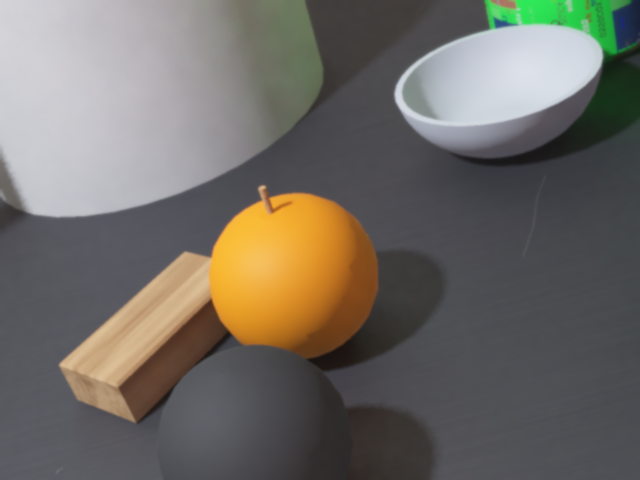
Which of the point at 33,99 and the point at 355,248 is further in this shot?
the point at 33,99

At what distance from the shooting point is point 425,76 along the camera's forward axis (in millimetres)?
480

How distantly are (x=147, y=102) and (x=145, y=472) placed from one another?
0.193 metres

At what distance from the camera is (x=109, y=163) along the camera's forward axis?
49.2 cm

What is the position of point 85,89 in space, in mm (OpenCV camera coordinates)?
(-106, -68, 470)

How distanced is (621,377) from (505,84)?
7.82 inches

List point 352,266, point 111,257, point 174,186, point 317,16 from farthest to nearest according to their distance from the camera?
1. point 317,16
2. point 174,186
3. point 111,257
4. point 352,266

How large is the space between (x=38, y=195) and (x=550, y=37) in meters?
0.258

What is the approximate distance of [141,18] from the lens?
0.458m

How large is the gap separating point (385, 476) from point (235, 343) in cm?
9.8

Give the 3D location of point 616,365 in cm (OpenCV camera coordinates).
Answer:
(9.4, 4.0, 32.9)

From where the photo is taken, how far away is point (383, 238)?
0.424 meters

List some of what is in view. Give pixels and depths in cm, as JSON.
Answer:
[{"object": "block", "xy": [148, 342], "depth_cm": 37.5}]

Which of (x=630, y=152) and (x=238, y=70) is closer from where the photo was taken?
(x=630, y=152)

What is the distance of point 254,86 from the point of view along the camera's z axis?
0.504 m

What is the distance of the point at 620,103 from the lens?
0.460m

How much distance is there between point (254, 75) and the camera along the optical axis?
50.2 centimetres

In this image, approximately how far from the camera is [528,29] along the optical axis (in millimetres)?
477
